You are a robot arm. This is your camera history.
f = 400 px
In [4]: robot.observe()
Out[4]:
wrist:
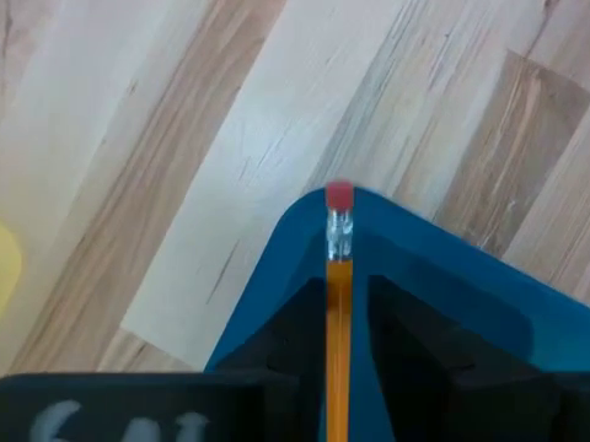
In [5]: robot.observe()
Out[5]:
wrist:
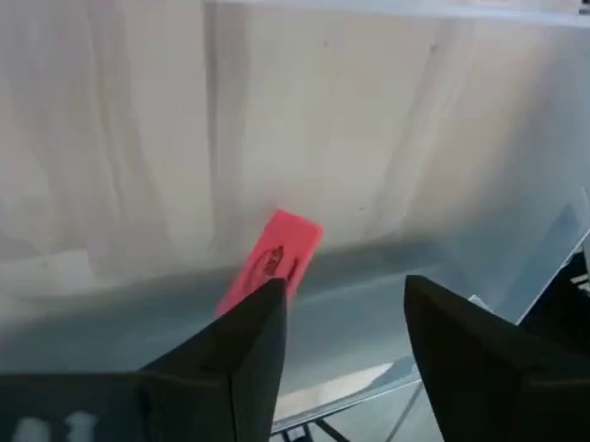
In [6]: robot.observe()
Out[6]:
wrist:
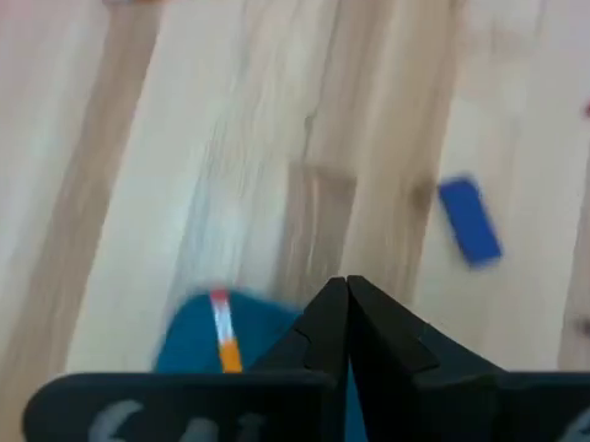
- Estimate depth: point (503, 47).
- roughly 9.2 inches
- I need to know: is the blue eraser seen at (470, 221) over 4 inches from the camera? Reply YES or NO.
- YES
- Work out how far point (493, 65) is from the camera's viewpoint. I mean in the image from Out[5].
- roughly 5.8 inches
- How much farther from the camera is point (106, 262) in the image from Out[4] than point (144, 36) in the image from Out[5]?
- 3.0 inches
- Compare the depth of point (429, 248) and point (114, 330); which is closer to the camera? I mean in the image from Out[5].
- point (114, 330)
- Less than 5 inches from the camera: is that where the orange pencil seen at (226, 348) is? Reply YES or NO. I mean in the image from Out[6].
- NO
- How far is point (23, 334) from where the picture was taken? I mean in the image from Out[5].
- roughly 5.7 inches
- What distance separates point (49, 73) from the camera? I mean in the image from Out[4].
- roughly 6.8 inches
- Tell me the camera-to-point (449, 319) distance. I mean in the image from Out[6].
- roughly 8.5 inches
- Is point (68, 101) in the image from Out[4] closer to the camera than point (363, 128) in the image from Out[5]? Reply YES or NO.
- NO
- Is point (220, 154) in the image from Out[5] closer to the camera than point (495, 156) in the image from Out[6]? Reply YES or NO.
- YES
